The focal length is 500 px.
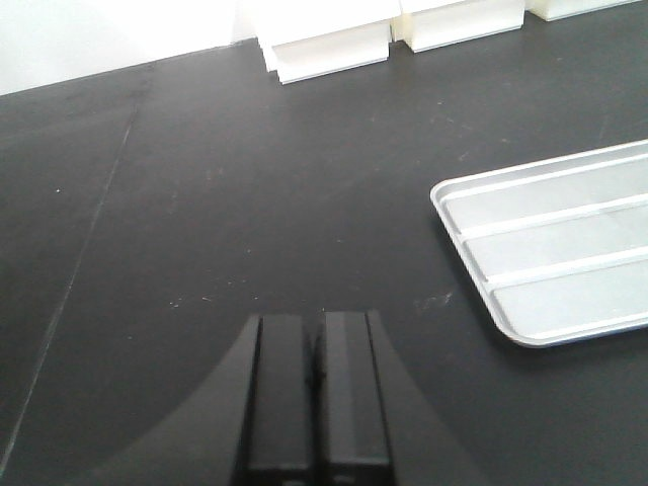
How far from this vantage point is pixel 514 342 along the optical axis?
255mm

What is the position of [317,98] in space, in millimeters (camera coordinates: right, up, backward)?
(3, 130, -533)

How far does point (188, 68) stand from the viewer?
0.694m

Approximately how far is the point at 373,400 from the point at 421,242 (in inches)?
9.85

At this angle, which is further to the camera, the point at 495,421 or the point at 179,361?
the point at 179,361

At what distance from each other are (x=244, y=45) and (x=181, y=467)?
733mm

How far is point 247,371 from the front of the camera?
3.53 inches

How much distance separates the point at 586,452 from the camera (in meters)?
0.208

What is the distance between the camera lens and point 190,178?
45.0 cm

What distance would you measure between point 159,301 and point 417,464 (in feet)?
0.941

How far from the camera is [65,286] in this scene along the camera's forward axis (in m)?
0.361

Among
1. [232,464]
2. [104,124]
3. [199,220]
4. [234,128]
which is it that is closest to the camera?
[232,464]

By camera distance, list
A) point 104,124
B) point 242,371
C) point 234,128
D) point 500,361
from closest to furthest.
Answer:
point 242,371 → point 500,361 → point 234,128 → point 104,124

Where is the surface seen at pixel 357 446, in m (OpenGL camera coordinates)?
(0.006, -0.033, -0.073)

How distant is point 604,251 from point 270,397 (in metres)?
0.267

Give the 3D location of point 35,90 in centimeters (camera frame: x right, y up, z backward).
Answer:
(-41.2, 19.3, -74.5)

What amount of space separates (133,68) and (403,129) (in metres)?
0.478

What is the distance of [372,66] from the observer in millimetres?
573

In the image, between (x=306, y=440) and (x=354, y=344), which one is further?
(x=354, y=344)

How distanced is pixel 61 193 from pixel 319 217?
0.872 feet

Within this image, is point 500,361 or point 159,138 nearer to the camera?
point 500,361

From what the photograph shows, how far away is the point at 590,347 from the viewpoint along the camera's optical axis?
0.246 metres

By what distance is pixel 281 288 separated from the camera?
31.8 cm
